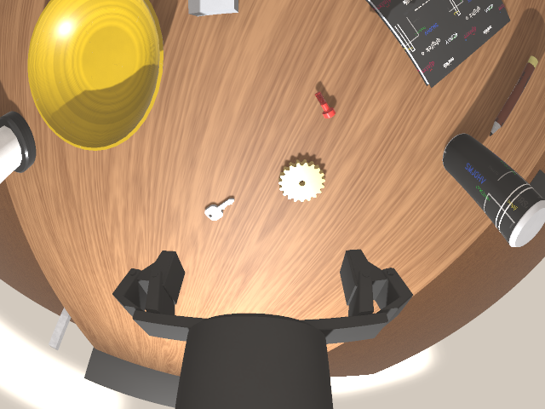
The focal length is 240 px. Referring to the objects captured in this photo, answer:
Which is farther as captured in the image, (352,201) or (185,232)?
(185,232)

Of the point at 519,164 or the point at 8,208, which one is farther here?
the point at 8,208

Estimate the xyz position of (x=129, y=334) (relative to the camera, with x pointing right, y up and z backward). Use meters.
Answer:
(-0.441, -0.399, -0.582)

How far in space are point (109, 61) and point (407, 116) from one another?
0.29 meters

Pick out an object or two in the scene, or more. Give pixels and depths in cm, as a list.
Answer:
- can (496, 189): 14.8 cm
- bowl (95, 69): 16.5 cm
- bolt (325, 106): 19.6 cm
- gear (299, 175): 24.0 cm
- marker (514, 95): 16.2 cm
- key (217, 210): 27.3 cm

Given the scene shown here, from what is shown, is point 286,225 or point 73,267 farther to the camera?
point 73,267

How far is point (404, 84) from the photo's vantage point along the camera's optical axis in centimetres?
18.6

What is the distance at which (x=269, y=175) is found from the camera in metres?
0.25

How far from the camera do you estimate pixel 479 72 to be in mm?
164

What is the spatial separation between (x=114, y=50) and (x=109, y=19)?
0.107ft

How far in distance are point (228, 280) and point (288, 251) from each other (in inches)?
4.53

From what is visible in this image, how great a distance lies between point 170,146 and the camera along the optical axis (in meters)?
0.23

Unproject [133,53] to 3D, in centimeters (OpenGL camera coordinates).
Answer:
(-12.4, 13.5, -16.2)

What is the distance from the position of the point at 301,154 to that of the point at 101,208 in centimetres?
27.0

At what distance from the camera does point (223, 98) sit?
19.9 centimetres

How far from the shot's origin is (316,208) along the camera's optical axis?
0.28m

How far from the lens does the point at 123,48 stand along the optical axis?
0.517 feet

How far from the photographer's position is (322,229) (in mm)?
298
